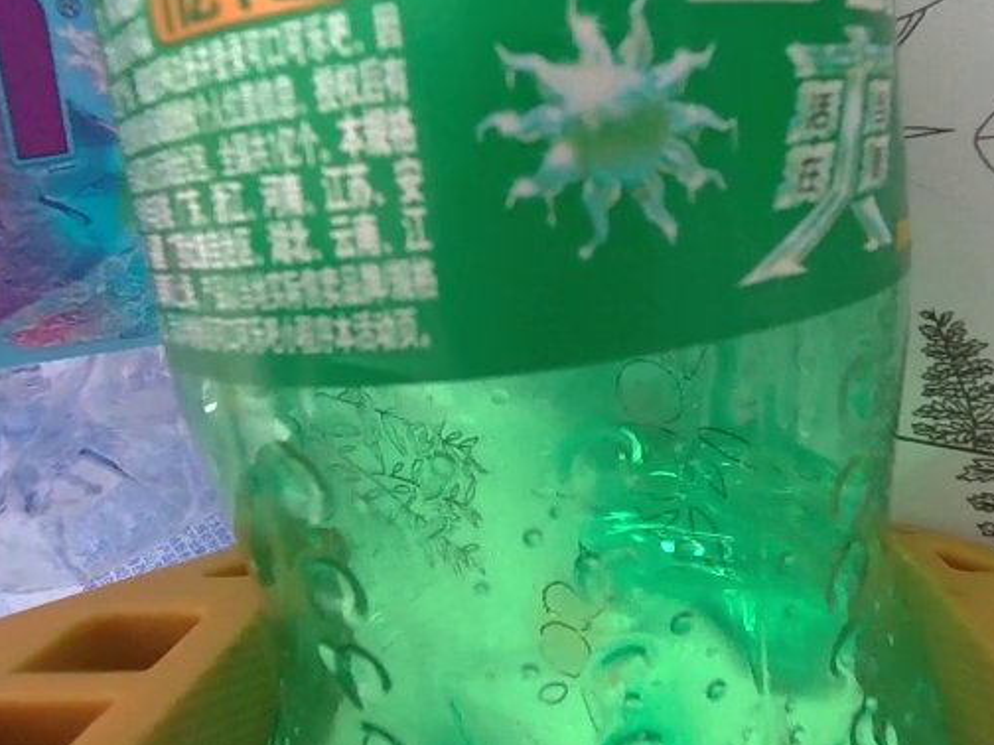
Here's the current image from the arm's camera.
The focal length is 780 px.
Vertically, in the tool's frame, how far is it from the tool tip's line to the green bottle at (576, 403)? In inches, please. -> For the arm to point straight at the green bottle at (576, 403), its up/down shift in the gripper's own frame is 1.5 inches up.
